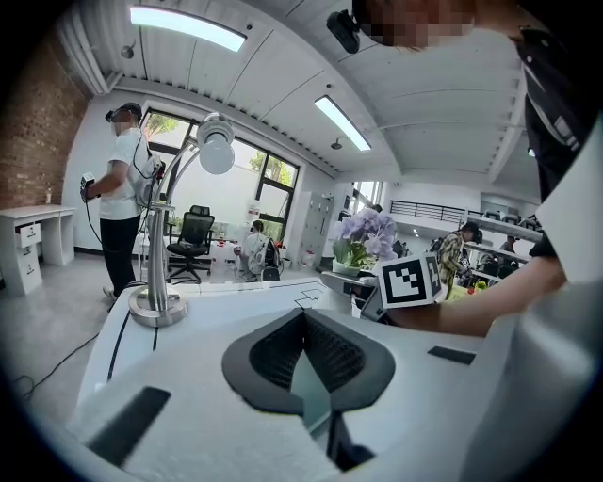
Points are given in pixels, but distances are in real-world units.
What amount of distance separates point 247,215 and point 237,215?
61.0 cm

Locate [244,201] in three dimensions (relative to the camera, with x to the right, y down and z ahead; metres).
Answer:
(-1.265, -0.816, 2.895)

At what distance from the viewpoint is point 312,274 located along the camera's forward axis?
325.8 centimetres

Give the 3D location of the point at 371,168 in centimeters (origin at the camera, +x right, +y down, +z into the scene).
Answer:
(177.5, -182.7, 324.3)

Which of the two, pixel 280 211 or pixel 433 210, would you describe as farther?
pixel 433 210

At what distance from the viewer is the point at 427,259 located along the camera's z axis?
0.149 metres

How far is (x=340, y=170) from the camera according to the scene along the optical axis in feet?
12.933

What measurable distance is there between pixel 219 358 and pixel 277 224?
3509mm

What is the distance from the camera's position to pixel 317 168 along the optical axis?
3612 millimetres

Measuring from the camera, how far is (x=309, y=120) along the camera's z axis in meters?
2.054

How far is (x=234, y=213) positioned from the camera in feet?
9.217

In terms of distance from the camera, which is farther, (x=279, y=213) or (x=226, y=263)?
(x=279, y=213)

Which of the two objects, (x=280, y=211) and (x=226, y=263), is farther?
(x=280, y=211)

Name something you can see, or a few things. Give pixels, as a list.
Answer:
- standing person (120, 187)

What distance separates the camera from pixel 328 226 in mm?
3719

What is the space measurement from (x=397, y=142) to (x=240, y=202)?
10.732 feet

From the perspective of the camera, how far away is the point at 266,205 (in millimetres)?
3297

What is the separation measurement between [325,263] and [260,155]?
10.657ft
